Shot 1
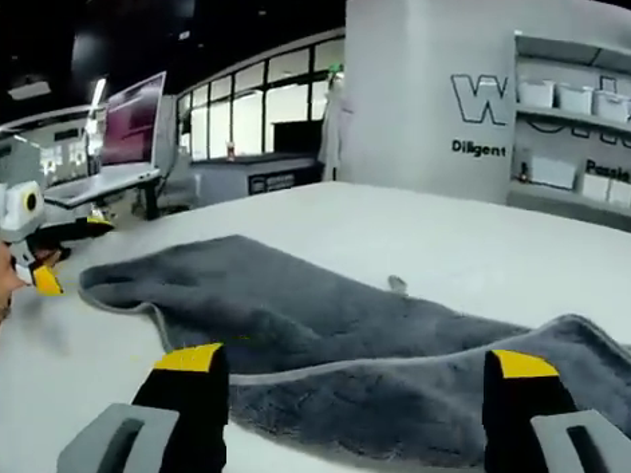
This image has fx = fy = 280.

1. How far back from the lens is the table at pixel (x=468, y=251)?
I'd say 1.5ft.
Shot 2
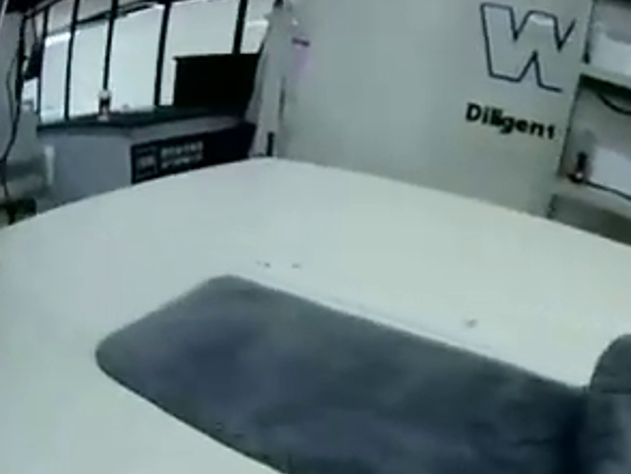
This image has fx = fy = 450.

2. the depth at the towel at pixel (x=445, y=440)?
The camera is 0.8ft from the towel at pixel (x=445, y=440).
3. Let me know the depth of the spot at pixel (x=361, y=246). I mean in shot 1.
1.7ft from the camera.
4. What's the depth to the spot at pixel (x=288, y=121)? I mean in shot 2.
Approximately 9.2ft.
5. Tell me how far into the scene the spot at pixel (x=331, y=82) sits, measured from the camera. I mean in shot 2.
Depth: 8.7ft.
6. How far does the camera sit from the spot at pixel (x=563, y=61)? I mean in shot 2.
Roughly 6.9ft.
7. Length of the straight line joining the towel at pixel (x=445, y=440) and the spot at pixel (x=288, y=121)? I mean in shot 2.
Somewhere around 8.9ft.
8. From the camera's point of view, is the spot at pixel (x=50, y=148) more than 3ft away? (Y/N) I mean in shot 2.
Y
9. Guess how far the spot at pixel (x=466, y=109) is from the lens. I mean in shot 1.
It's roughly 6.8ft from the lens.
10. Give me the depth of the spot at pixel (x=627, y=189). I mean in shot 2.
6.0ft, roughly.
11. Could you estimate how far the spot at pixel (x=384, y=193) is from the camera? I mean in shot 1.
Approximately 3.2ft.
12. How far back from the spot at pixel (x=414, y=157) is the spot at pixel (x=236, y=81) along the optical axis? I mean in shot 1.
7.1ft more distance.
